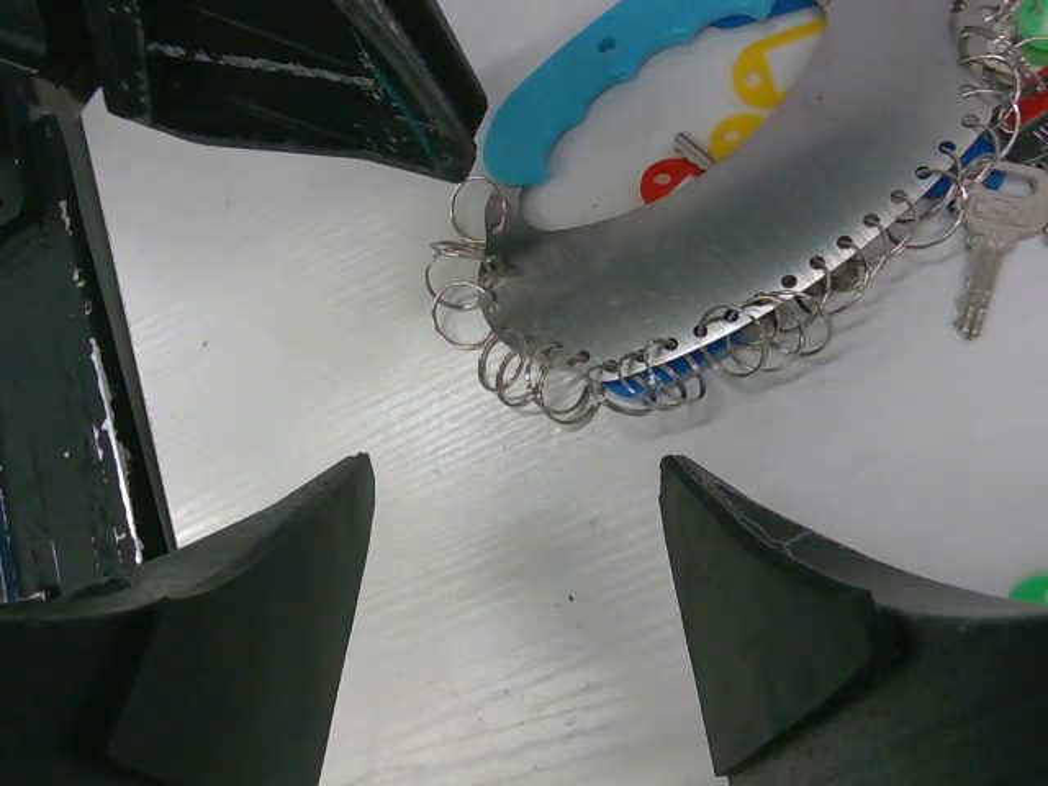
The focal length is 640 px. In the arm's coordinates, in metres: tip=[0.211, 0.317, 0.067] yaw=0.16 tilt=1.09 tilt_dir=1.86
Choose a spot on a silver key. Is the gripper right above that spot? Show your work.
Silver key: at (999, 220)
Going straight down, the gripper lands at: (560, 480)
Offset right in the image ~ 0.130 m
Offset up in the image ~ 0.073 m
Image right, in the arm's axes = (cos(yaw), sin(yaw)) = (cos(0.16), sin(0.16)) = (0.987, 0.159)
Image up, in the arm's axes = (-sin(yaw), cos(yaw)) = (-0.159, 0.987)
Move = offset right * image right + offset up * image up = 0.130 * (0.987, 0.159) + 0.073 * (-0.159, 0.987) = (0.117, 0.093) m
Goal = tip + move = (0.211, 0.317) + (0.117, 0.093) = (0.328, 0.410) m
Length of the move = sqrt(0.117**2 + 0.093**2) = 0.149 m
Lined up (within 0.02 m)? 0.149 >= 0.02, so no
